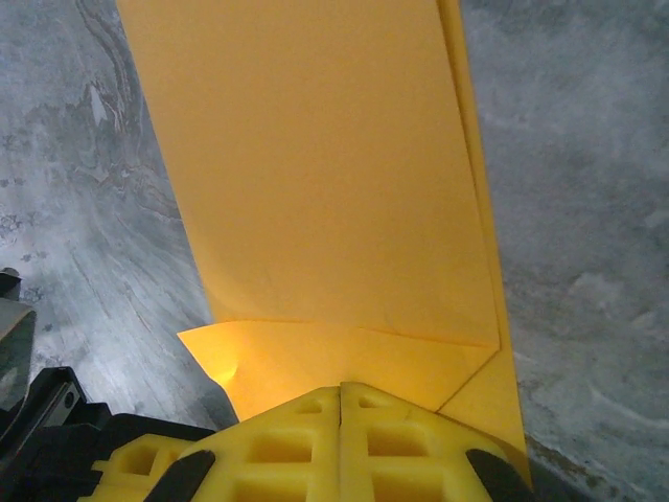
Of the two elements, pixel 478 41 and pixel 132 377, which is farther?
pixel 132 377

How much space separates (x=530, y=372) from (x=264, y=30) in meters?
0.08

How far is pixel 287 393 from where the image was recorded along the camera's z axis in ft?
0.38

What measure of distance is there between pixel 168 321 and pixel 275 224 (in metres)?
0.12

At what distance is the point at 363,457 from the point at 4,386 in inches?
4.16

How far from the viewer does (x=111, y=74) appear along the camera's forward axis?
0.17 m

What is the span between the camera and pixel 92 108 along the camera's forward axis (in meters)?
0.20

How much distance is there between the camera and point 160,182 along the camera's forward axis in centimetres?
15.4

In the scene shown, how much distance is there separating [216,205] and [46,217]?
408mm

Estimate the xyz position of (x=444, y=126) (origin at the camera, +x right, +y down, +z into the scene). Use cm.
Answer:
(1.6, -1.8, 6.0)

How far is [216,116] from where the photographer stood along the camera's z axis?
0.11m

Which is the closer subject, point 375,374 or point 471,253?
point 471,253

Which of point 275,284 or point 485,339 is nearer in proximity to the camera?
point 485,339

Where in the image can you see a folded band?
(345, 356)

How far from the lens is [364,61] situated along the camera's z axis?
0.220ft

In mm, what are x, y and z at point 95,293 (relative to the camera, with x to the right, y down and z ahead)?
(-190, 33, 320)

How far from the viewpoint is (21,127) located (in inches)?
15.69

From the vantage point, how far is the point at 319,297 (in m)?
0.09
